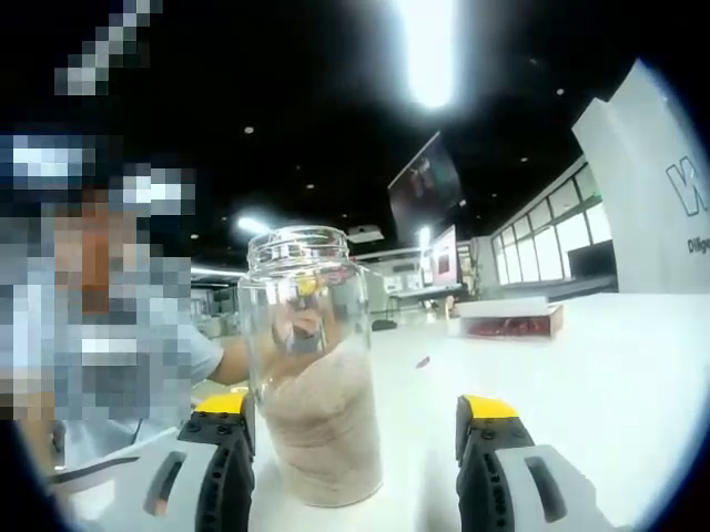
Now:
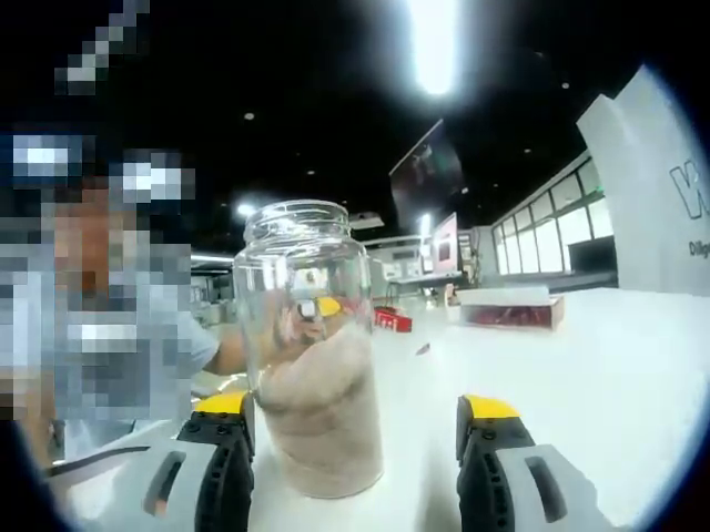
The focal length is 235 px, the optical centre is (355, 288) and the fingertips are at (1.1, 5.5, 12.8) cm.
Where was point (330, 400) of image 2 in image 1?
[331, 413]
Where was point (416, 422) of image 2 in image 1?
[416, 434]
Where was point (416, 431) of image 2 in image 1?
[416, 442]
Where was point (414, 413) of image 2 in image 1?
[414, 425]
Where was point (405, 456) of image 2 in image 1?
[405, 466]
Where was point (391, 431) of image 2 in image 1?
[391, 443]
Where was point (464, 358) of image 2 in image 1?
[463, 370]
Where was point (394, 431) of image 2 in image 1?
[394, 443]
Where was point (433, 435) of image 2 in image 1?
[431, 445]
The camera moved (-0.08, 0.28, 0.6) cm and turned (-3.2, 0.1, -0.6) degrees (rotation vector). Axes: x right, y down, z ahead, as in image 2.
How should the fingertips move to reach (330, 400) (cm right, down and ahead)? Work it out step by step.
Same point in image 1: (331, 413)
Lens distortion: small
Without the rotation = (331, 413) rotated by (3.2, -0.1, 0.6) degrees = (330, 396)
Disparity in y = 396 - 400 = -4 px, too small to triangulate
Depth by eye ≈ 10.0 cm
Right of the camera ≈ -1.1 cm
Down from the camera ≈ 5.2 cm
Offset = (right, down, depth) - fingertips = (-1.1, 5.2, 10.0) - (1.1, 5.5, 12.8) = (-2.2, -0.3, -2.8) cm
Is that point where the fingertips would close? maybe
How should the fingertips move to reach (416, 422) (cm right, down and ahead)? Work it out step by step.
Same point in image 1: (416, 434)
Lens distortion: too large to triangulate
Depth by eye ≈ 17.8 cm
Right of the camera ≈ 5.4 cm
Down from the camera ≈ 11.9 cm
Offset = (right, down, depth) - fingertips = (5.4, 11.9, 17.8) - (1.1, 5.5, 12.8) = (4.3, 6.4, 5.0) cm
Is that point where the fingertips would close? no
